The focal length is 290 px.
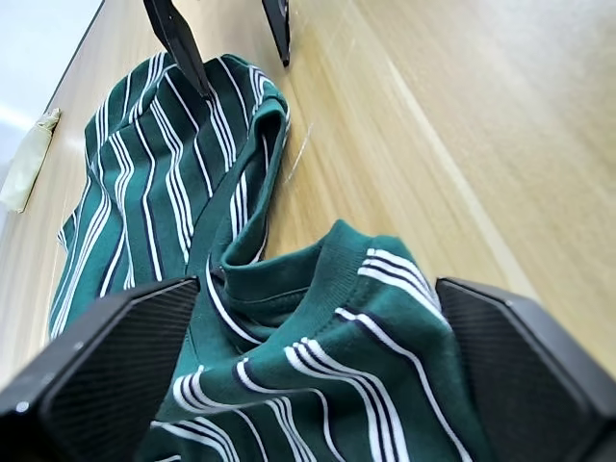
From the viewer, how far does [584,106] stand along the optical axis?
93 millimetres

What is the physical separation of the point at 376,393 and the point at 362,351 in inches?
0.50

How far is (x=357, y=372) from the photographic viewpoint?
0.281 feet

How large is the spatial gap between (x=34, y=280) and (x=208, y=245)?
0.35 meters

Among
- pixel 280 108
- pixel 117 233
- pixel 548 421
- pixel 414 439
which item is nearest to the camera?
pixel 548 421

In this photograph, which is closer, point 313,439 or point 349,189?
point 313,439

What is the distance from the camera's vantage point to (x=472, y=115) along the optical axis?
0.370ft

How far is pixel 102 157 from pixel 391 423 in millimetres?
308

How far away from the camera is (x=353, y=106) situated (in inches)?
5.92

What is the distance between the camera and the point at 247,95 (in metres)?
0.19

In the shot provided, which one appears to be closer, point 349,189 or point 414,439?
point 414,439

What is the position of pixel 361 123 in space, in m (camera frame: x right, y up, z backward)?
(0.024, 0.064, -0.145)

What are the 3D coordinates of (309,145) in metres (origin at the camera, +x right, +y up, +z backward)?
(-0.002, 0.058, -0.160)

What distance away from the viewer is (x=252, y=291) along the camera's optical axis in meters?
0.13

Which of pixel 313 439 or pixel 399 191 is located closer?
pixel 313 439

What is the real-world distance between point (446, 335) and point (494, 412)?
0.02 m

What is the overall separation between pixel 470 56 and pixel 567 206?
0.07m

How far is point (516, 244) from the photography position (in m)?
0.10

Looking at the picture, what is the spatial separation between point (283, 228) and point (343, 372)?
86 millimetres

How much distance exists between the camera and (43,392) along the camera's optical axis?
0.143ft

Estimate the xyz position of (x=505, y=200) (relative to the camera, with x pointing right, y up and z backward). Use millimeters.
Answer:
(66, 17, -100)

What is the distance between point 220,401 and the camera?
110 mm

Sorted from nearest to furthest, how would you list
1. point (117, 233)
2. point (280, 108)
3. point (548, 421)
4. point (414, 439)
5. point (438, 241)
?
point (548, 421), point (414, 439), point (438, 241), point (280, 108), point (117, 233)
